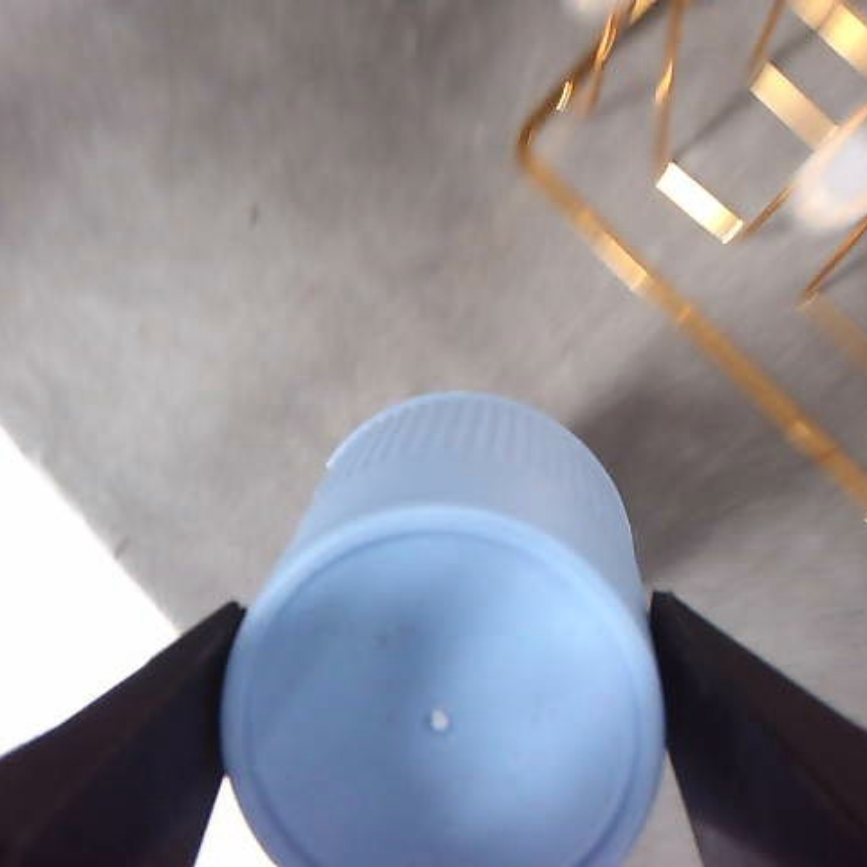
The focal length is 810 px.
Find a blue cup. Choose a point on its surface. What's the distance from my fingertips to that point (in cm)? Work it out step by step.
Where the fingertips would meet: pixel (450, 626), depth ≈ 12.3 cm
Blue cup: pixel (439, 699), depth ≈ 10.9 cm
Forward = object depth - fingertip depth = 10.9 - 12.3 = -1.4 cm
Right of the fingertips ≈ -0.2 cm
Down from the fingertips ≈ 0.6 cm
Straight-line distance = sqrt(forward^2 + right^2 + down^2) = sqrt((-1.4)^2 + (-0.2)^2 + 0.6^2) = 1.5 cm
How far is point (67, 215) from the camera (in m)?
0.38
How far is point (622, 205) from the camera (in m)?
0.34
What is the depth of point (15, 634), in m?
0.38
